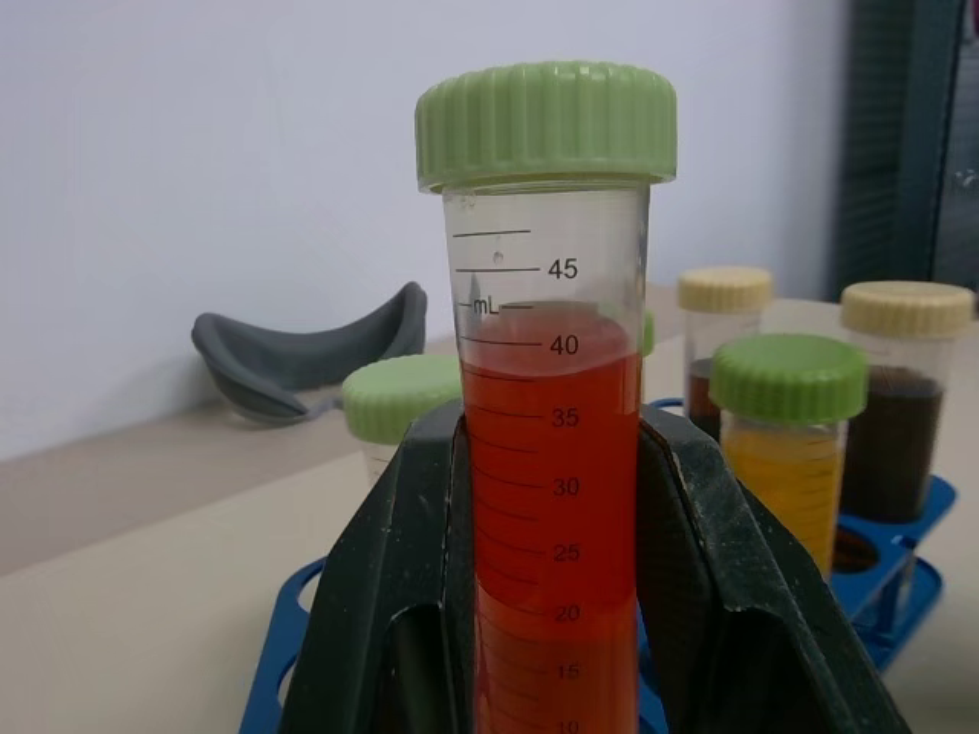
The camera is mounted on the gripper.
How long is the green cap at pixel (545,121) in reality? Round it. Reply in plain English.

End to end, the green cap at pixel (545,121) spans about 0.03 m.

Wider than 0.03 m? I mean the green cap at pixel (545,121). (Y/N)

N

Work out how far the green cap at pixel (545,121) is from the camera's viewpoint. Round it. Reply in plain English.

The depth at the green cap at pixel (545,121) is 0.07 m.

